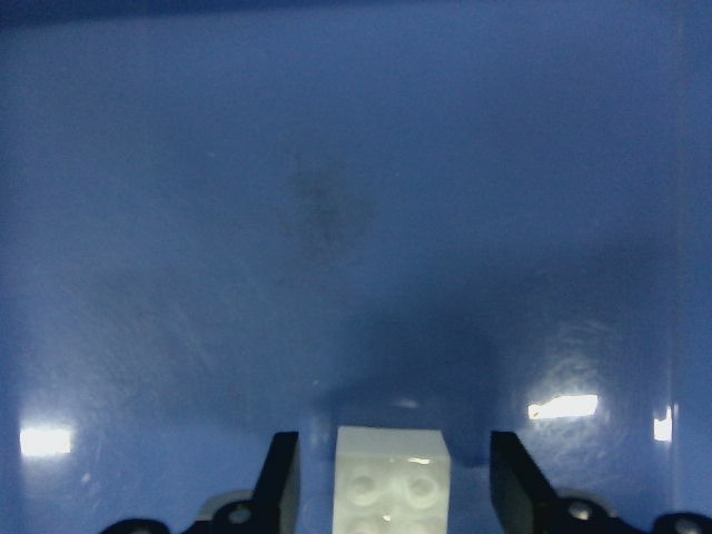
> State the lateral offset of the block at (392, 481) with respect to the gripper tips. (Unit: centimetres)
0.3 to the left
